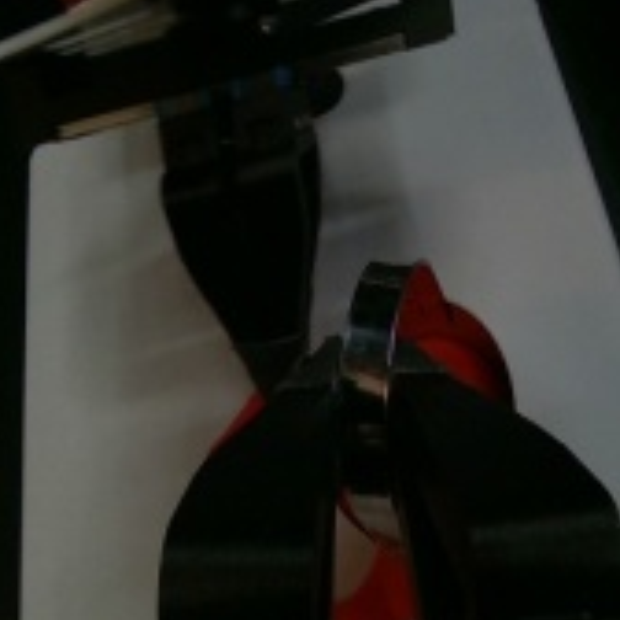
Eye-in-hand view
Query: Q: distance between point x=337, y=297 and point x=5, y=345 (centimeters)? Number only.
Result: 17.5
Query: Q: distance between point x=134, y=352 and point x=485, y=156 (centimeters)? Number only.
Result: 17.4
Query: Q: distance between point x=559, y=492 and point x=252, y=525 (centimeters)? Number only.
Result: 4.0
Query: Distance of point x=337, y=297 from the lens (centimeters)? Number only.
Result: 25.3
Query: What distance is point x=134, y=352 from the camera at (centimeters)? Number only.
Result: 27.4
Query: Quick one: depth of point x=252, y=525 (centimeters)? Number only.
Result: 7.5
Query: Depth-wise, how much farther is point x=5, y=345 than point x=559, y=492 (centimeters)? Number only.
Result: 22.4
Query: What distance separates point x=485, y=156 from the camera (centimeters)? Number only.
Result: 25.4
